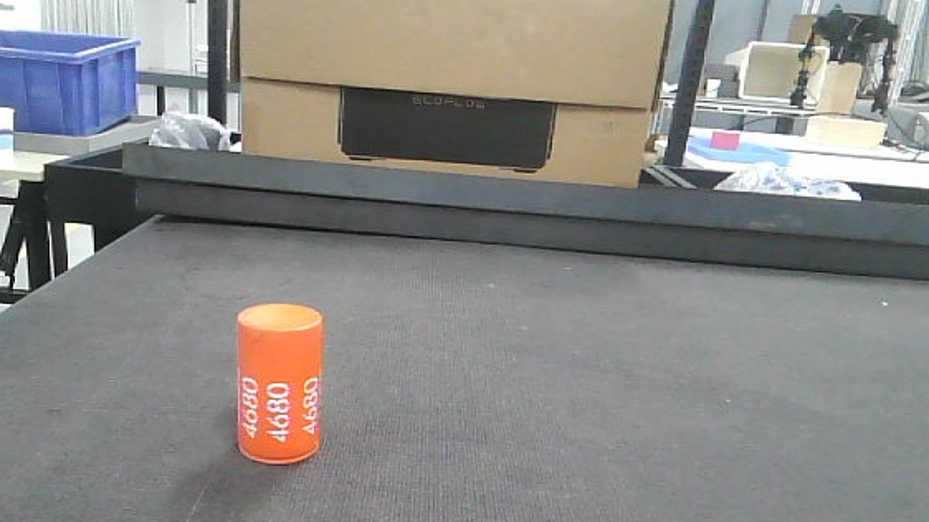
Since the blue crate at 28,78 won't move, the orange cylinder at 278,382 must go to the left in the image to meet it.
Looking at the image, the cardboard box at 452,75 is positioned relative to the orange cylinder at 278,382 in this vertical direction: up.
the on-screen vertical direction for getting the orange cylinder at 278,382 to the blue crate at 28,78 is up
